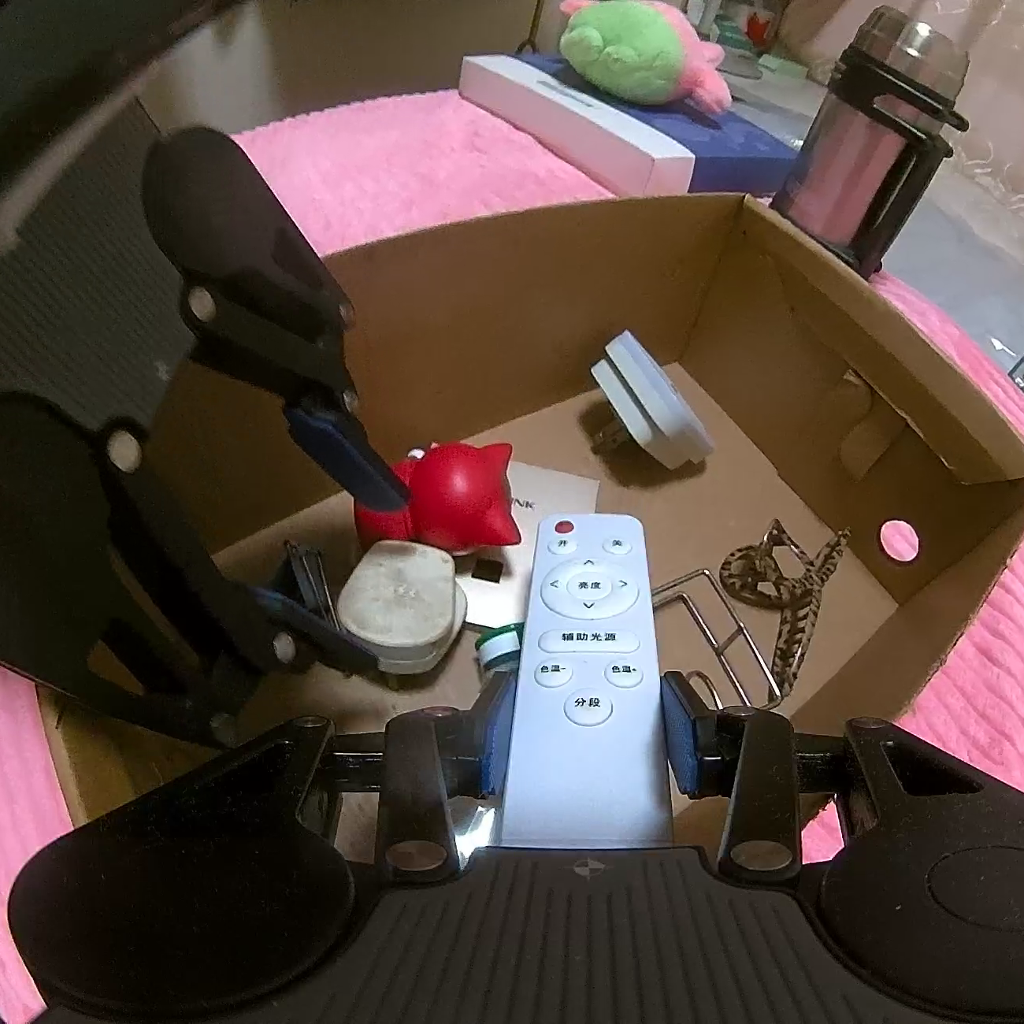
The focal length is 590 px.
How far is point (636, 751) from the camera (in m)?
0.122
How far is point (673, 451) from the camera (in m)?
0.286
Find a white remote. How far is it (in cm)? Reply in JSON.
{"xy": [587, 769], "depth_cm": 11.9}
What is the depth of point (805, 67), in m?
1.426
